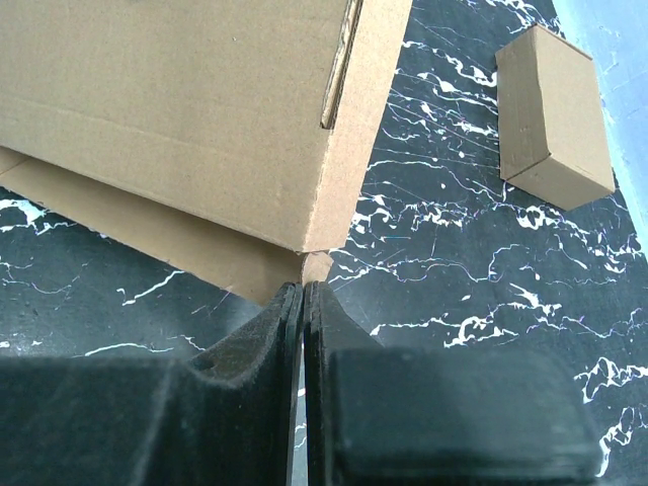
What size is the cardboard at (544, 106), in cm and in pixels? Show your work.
True size ≈ 19.8 cm
Endpoints: (531, 27), (562, 208)
Apparent size = sqrt((562 - 531)^2 + (208 - 27)^2) = 184 px
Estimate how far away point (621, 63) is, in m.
0.513
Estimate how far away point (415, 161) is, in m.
0.356
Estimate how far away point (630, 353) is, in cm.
39.4
